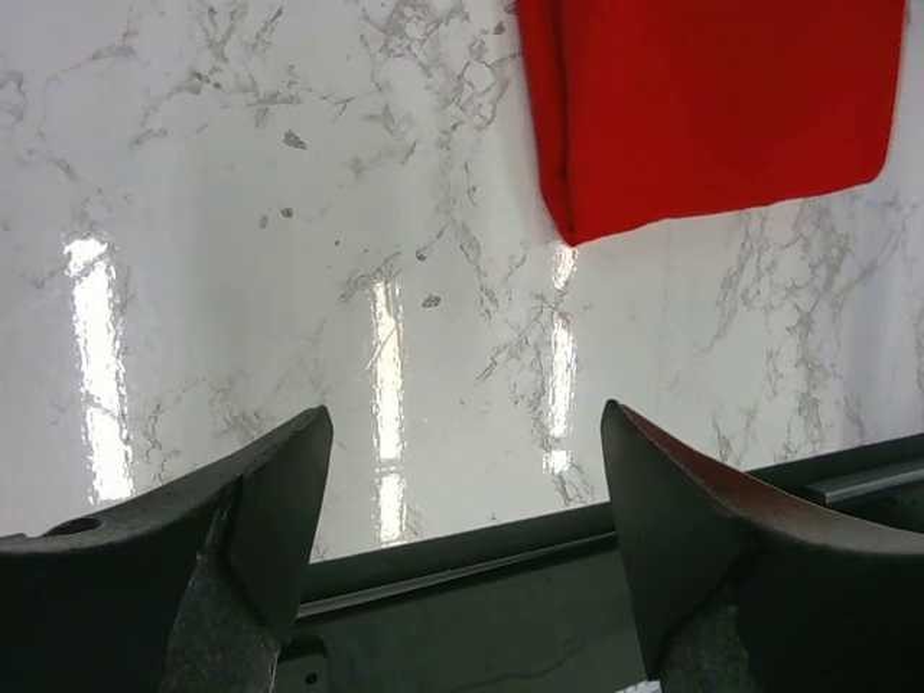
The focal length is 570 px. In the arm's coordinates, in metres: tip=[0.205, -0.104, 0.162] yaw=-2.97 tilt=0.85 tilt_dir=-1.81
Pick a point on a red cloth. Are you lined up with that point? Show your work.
Red cloth: pixel (679, 107)
Going straight down, the gripper lands at: (339, 351)
Gap right in the image ≈ 0.199 m
Gap up in the image ≈ 0.138 m
Image right, in the arm's axes = (cos(yaw), sin(yaw)) = (cos(-2.97), sin(-2.97)) = (-0.985, -0.171)
Image up, in the arm's axes = (-sin(yaw), cos(yaw)) = (0.171, -0.985)
Move = gap right × image right + gap up × image up = 0.199 × (-0.985, -0.171) + 0.138 × (0.171, -0.985) = (-0.172, -0.170) m
Goal = tip + move = (0.205, -0.104) + (-0.172, -0.170) = (0.033, -0.274) m
Distance to move = √((-0.172)² + (-0.170)²) = 0.242 m
Lined up (within 0.02 m)? 0.242 ≥ 0.02, so no
